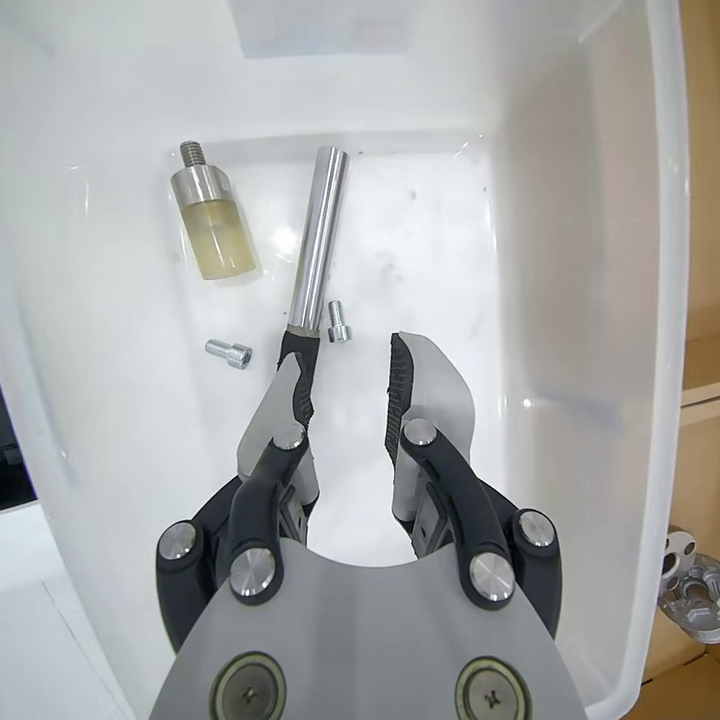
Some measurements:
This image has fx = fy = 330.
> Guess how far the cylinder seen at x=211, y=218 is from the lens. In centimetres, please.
14.4 cm
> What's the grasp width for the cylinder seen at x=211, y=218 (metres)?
0.024 m
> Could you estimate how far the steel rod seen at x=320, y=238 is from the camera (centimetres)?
16.6 cm
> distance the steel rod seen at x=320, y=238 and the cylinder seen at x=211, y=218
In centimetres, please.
4.9 cm
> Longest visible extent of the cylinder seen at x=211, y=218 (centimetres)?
6.5 cm
